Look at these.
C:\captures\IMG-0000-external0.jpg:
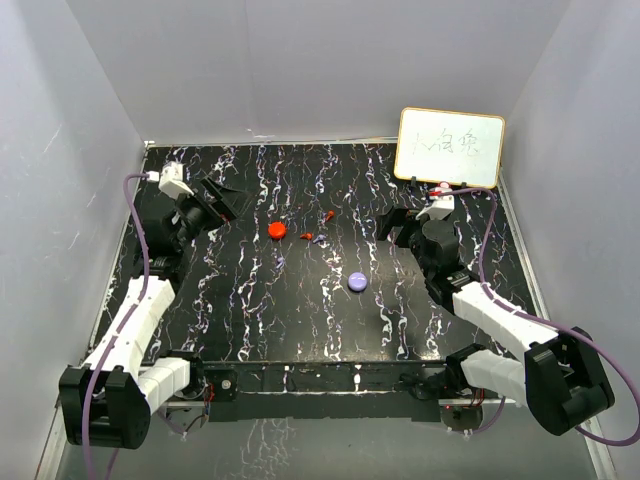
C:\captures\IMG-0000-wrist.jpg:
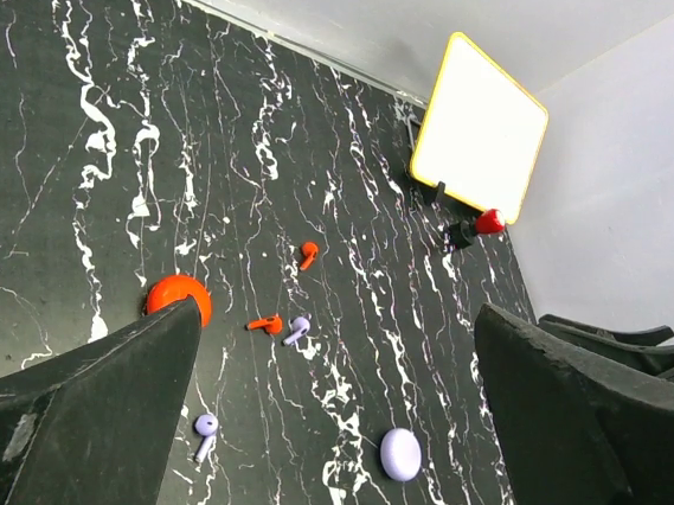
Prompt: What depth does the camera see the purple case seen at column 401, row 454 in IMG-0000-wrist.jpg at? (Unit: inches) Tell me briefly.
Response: Estimated at 17.9 inches.

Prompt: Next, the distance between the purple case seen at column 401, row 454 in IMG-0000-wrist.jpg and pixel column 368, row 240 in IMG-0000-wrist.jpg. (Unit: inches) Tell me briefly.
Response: Roughly 9.6 inches in a straight line.

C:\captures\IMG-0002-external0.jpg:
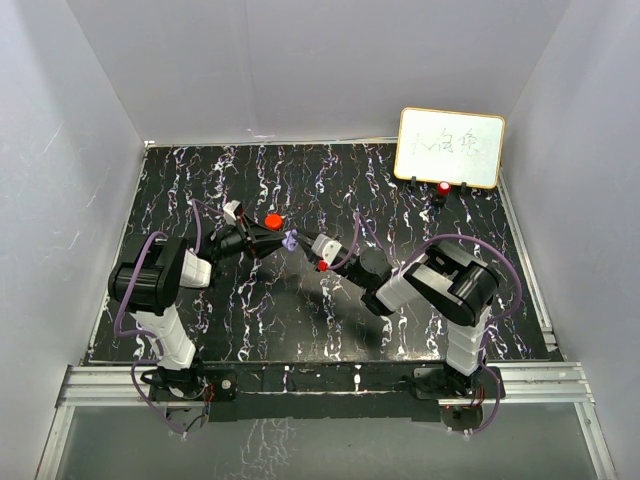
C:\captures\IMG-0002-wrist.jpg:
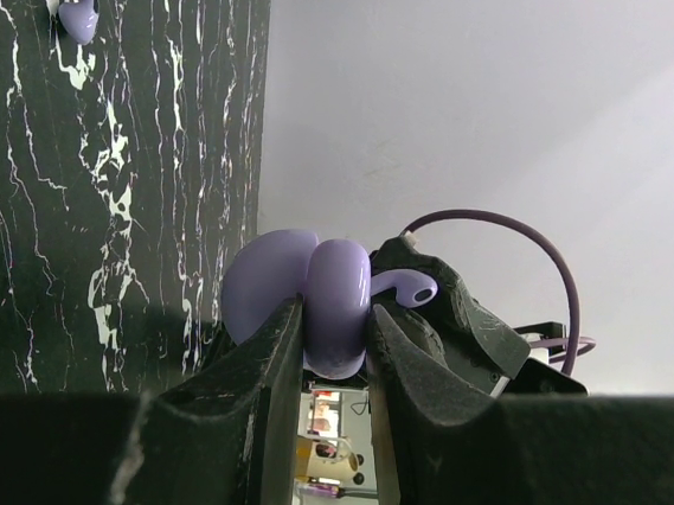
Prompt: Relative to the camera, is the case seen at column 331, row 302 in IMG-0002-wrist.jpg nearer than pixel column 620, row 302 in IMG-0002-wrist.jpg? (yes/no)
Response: Yes.

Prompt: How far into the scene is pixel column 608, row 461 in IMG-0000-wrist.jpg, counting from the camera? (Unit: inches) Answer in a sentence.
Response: I'd say 2.9 inches.

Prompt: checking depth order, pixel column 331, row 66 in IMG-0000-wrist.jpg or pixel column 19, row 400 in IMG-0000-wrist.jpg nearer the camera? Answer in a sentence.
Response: The nearer one is pixel column 19, row 400 in IMG-0000-wrist.jpg.

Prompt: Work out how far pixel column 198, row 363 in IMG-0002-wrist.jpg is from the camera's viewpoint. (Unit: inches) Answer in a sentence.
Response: It's 19.8 inches away.

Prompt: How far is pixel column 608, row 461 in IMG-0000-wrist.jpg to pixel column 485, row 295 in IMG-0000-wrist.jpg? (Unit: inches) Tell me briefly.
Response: Roughly 26.2 inches in a straight line.

